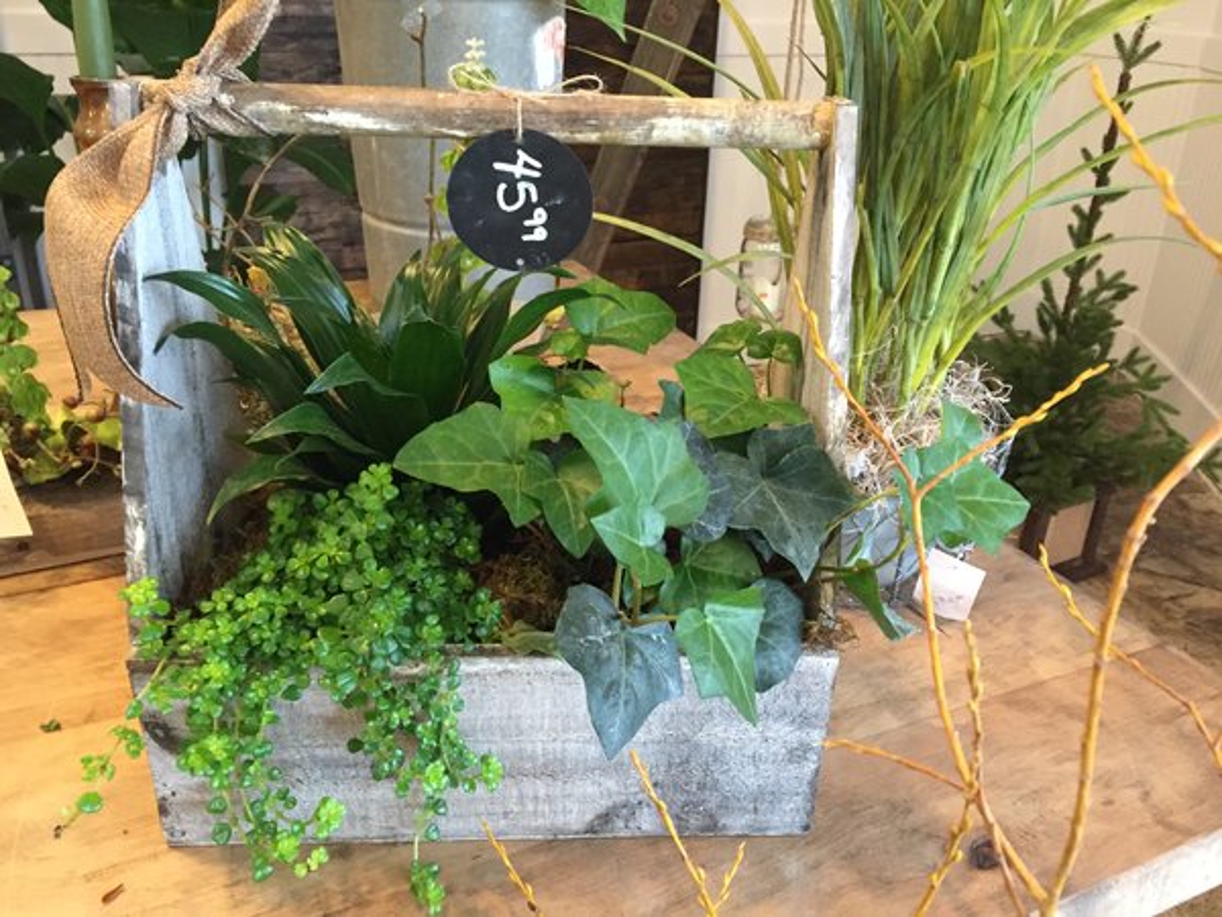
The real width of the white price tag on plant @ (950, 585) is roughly 1.8 inches.
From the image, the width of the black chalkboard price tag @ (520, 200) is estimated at 2.9 inches.
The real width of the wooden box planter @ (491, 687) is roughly 15.4 inches.
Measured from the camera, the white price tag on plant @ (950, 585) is 41.2 inches away.
